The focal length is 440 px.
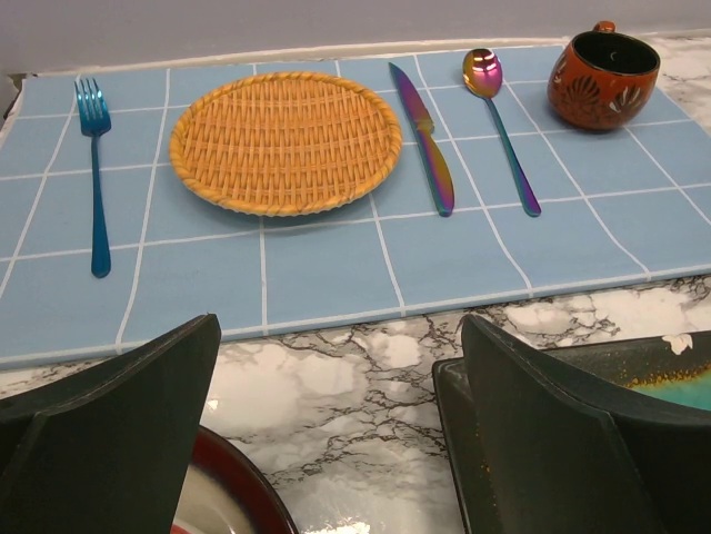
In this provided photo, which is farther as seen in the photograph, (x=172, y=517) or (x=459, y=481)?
(x=459, y=481)

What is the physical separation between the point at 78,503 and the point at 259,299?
0.195 metres

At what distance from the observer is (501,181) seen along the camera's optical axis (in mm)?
341

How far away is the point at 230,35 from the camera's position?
45.7 centimetres

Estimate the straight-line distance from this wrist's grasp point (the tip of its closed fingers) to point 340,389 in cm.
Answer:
10.1

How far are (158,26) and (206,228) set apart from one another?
275 millimetres

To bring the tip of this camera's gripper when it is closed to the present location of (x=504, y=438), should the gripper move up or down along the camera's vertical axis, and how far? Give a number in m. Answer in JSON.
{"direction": "down", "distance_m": 0.023}

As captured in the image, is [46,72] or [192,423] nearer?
[192,423]

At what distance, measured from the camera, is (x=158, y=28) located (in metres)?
0.440

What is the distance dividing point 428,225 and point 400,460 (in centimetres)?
16.1

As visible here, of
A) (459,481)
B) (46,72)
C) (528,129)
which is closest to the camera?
(459,481)

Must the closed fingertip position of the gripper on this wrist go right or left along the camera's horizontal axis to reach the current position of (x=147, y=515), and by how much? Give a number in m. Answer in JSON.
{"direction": "left", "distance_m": 0.043}

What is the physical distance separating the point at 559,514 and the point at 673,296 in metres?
0.265

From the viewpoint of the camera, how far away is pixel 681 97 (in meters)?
0.426

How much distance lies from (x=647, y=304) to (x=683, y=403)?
7.5 cm

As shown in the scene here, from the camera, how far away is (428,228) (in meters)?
0.309

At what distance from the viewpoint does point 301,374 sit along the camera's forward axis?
24.4cm

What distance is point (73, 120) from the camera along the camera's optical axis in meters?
0.378

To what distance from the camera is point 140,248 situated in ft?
0.962

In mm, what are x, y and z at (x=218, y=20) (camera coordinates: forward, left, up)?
(443, 144, 258)

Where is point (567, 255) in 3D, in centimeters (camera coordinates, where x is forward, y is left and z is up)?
(29.5, -14.2, 1.2)

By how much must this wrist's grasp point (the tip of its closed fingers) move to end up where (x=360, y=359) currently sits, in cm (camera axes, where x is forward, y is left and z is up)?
(10.1, -0.8, -3.1)

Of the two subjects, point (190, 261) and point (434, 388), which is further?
point (190, 261)

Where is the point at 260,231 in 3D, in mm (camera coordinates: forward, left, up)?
(304, 68, 28)

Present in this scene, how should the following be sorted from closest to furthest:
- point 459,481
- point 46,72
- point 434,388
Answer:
point 459,481
point 434,388
point 46,72

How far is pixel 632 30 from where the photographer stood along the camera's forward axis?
0.512m

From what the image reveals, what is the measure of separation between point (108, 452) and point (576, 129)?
1.383 feet
